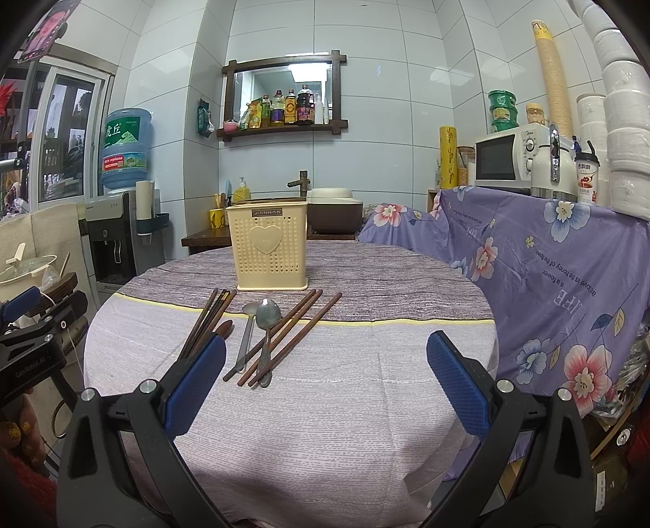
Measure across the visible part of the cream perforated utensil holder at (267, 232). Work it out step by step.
Real size ≈ 13.2 cm
Opposite edges: (232, 246), (305, 245)
Apparent size = √((305 − 232)² + (246 − 245)²) = 73 px
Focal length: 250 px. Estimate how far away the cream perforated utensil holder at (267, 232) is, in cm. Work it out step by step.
Distance = focal length × real size ÷ apparent size = 250 × 13.2 ÷ 73 = 45.2 cm
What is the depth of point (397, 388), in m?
0.209
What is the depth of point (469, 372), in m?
0.072
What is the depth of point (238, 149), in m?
1.350
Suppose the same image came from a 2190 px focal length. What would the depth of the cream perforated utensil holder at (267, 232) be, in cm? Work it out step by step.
Distance = focal length × real size ÷ apparent size = 2190 × 13.2 ÷ 73 = 396.0 cm
